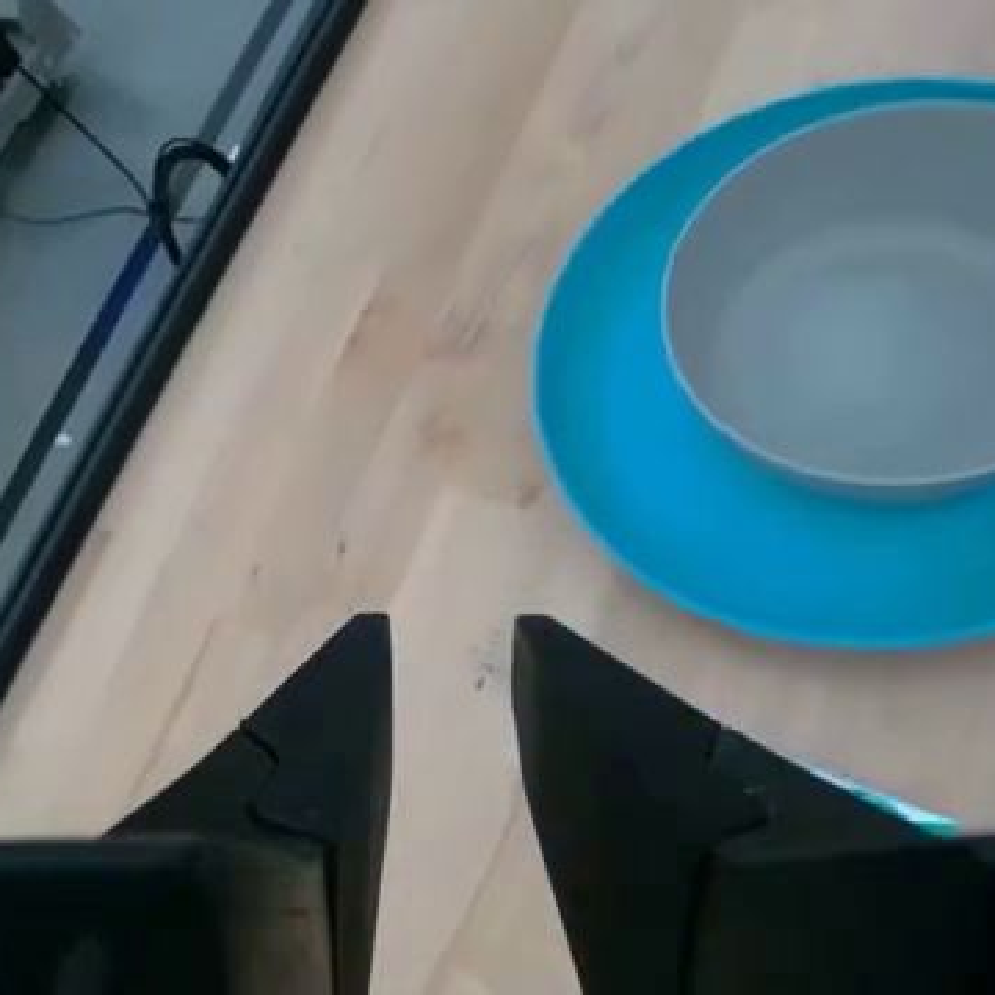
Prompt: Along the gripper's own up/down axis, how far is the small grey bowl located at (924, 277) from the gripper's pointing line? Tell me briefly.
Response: Roughly 1.9 cm up.

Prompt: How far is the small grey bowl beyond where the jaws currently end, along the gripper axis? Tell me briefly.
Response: Close to 27.8 cm.

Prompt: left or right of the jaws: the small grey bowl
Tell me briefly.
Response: Going by the photo, right.

